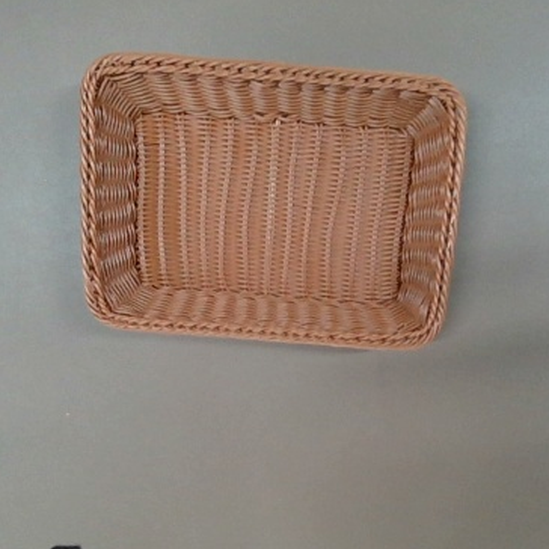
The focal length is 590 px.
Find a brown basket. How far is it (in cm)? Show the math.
Pixel: (269, 201)
Endpoints: (83, 186), (456, 216)
Span in pixels = √((456 − 83)² + (216 − 186)²) = 374 px
True span ≈ 34.3 cm
Distance = focal length × true span ÷ span in pixels = 590 × 34.3 ÷ 374 = 54.1 cm
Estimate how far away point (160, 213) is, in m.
0.59
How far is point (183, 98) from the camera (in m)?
0.55
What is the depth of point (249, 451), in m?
0.66
